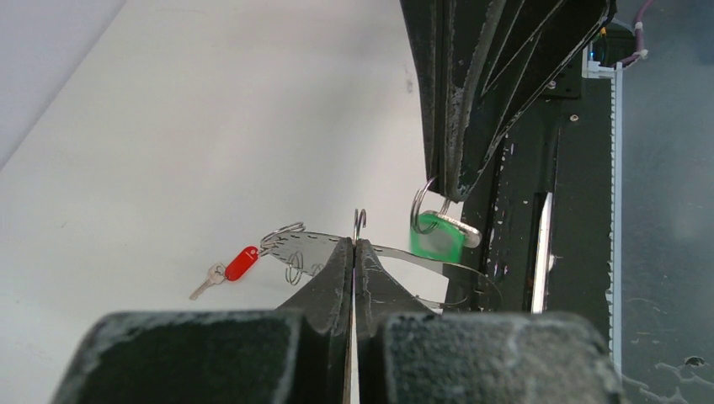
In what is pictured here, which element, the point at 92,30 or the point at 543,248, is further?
the point at 92,30

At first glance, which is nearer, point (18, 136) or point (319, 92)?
point (319, 92)

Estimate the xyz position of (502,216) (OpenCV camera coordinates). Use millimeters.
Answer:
(161, 15, 405)

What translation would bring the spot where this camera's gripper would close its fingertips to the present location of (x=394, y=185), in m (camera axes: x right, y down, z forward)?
(0.045, -0.040, 0.296)

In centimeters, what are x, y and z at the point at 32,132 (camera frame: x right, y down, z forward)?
(-53.8, -11.7, 59.0)

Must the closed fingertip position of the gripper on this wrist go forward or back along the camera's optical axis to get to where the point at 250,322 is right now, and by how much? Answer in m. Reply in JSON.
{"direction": "back", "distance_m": 0.116}

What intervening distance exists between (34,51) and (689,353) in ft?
3.105

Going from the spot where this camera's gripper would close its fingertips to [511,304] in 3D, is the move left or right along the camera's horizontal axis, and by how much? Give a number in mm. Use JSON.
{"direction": "right", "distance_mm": 156}

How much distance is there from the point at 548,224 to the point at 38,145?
2.474 ft

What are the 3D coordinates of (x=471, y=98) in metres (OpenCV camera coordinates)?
(0.033, -0.030, 0.104)

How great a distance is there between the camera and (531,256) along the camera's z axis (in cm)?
38.1

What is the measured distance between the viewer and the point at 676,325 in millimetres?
334

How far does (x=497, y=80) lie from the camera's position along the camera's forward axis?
0.372ft

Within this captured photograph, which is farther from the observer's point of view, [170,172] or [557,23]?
[170,172]

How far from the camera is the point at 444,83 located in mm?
107

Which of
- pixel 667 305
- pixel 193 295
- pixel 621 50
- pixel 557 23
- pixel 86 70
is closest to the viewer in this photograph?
pixel 557 23

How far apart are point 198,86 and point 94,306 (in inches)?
13.73

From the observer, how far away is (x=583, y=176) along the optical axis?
40.8cm

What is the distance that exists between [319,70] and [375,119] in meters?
0.132

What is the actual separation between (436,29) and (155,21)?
2.456ft

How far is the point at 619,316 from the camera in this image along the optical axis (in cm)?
34.4

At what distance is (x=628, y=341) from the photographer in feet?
1.097

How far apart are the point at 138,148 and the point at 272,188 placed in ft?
0.775

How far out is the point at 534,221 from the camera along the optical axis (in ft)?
1.299

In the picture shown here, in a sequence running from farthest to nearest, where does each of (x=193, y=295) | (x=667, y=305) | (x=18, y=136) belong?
(x=18, y=136)
(x=193, y=295)
(x=667, y=305)

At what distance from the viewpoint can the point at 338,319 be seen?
71 millimetres

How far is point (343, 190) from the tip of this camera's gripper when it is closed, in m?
0.307
